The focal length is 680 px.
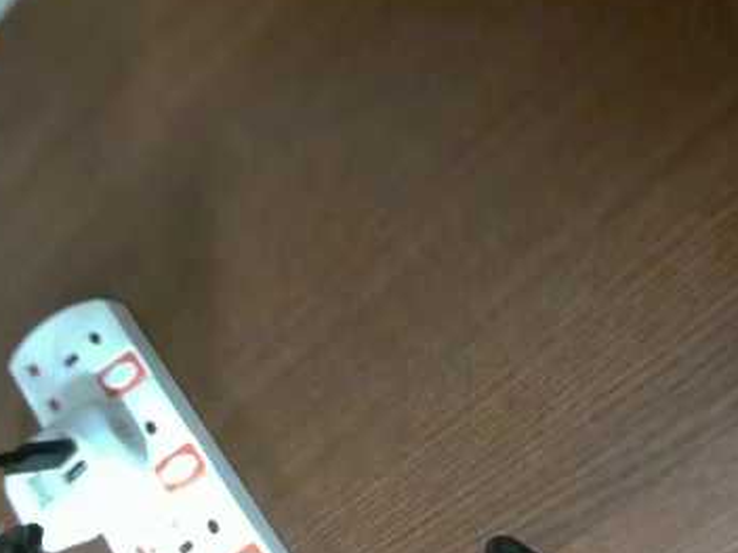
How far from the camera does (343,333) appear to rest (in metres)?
0.318

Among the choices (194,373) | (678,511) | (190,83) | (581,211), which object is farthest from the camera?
(190,83)

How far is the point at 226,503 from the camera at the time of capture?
0.296 m

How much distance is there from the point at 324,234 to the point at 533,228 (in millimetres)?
93

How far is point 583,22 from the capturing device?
1.025ft

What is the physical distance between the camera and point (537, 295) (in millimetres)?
299

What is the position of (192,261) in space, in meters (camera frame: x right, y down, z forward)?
(-0.091, -0.008, 0.344)

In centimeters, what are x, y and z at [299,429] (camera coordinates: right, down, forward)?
(-3.3, 7.2, 31.5)

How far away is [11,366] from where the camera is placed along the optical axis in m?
0.332

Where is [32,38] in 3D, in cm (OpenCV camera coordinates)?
(-20.4, -14.5, 39.6)

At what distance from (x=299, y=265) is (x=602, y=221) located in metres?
0.133

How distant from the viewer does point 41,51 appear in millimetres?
393

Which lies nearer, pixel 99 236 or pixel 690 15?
pixel 690 15

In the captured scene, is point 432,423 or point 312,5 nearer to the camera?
point 432,423

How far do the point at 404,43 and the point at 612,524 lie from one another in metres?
0.228

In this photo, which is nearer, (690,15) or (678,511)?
(678,511)

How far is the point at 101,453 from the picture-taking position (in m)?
0.274

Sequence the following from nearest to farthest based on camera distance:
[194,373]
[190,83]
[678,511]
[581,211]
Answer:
[678,511] < [581,211] < [194,373] < [190,83]

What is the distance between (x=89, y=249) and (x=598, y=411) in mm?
266

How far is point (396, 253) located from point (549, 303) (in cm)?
6.9

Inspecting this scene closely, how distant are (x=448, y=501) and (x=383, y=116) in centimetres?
17.7

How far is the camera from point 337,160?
13.08 inches

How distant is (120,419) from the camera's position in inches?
11.58
